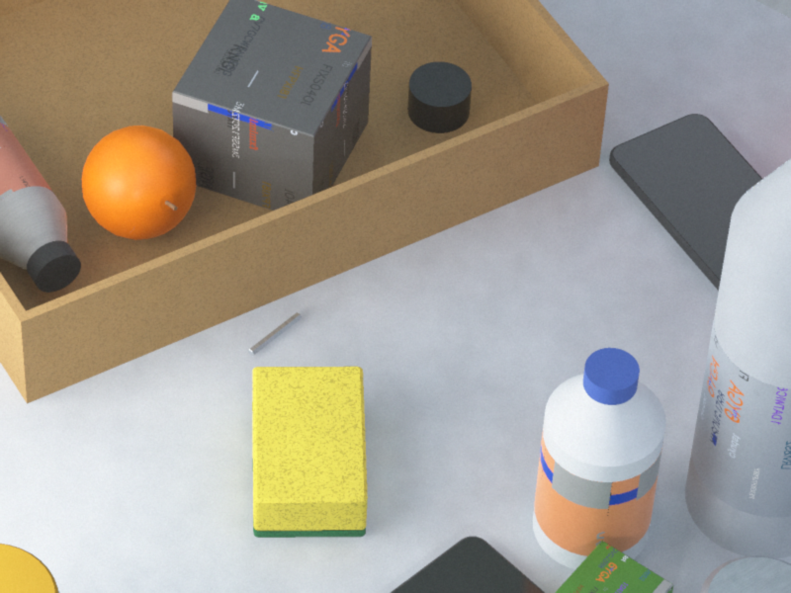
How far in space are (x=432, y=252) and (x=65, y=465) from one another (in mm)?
274

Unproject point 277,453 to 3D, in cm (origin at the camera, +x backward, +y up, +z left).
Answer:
(-190.9, -8.9, 6.7)

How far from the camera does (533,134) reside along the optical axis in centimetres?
205.0

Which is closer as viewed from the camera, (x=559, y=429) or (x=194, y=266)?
(x=559, y=429)

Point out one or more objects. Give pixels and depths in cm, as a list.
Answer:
- sponge (308, 452): 191.0 cm

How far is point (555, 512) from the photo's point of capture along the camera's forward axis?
1.881 meters

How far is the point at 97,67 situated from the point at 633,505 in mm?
502

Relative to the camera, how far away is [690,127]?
2124 millimetres

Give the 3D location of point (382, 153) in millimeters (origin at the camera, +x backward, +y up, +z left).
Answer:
(-2107, 90, 8)

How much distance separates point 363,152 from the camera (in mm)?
2107

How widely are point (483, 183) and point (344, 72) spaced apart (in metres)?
0.110

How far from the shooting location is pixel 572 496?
1860 millimetres

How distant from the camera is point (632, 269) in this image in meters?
2.056

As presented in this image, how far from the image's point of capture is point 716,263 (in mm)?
2051

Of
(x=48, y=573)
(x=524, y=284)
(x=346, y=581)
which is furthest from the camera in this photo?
(x=524, y=284)

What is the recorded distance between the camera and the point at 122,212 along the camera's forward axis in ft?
6.593

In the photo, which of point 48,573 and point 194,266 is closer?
point 48,573

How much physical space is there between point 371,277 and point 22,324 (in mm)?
238
